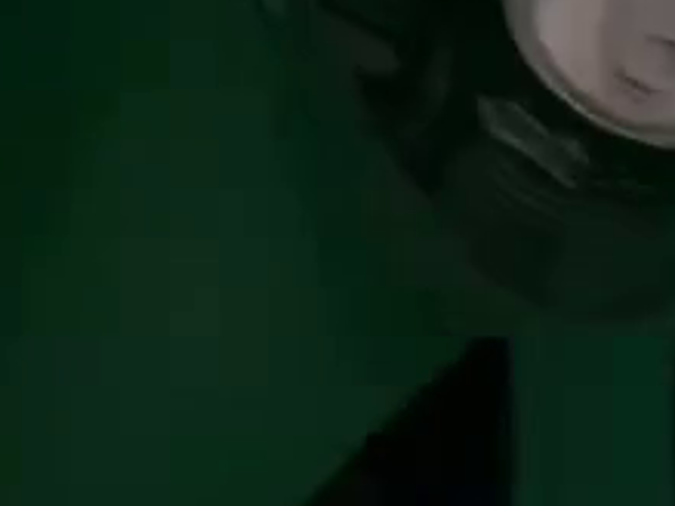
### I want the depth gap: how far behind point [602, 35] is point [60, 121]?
5.0 inches.

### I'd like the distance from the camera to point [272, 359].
10.9 inches.

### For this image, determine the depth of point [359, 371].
11.0 inches.

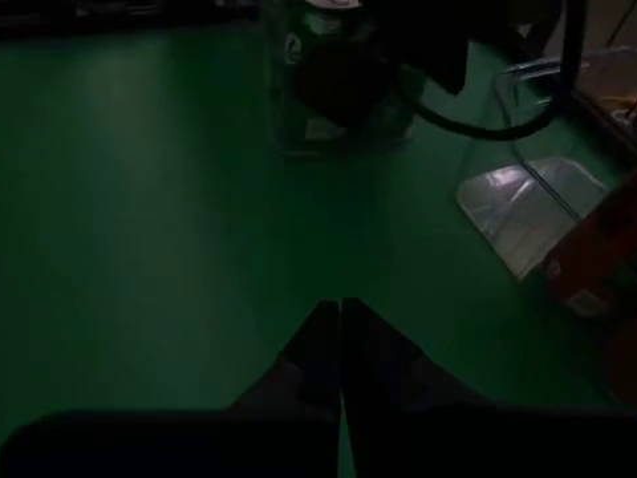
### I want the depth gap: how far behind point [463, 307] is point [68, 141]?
2.0 inches.

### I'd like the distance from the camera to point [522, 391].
11.4 inches.

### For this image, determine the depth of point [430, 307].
12.6 inches.

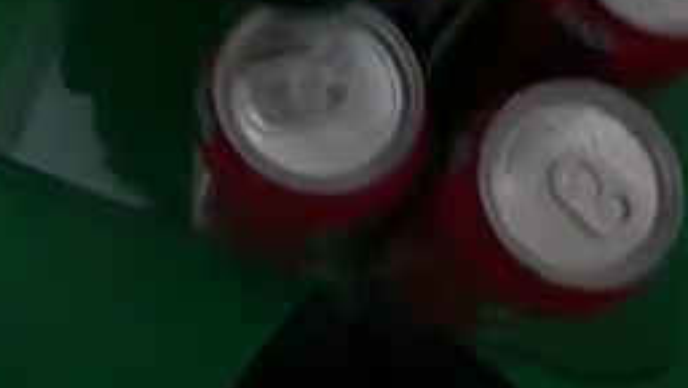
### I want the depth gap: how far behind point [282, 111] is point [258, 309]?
4.8 inches.

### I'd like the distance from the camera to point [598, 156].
8.5 inches.

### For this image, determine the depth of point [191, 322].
13.1 inches.

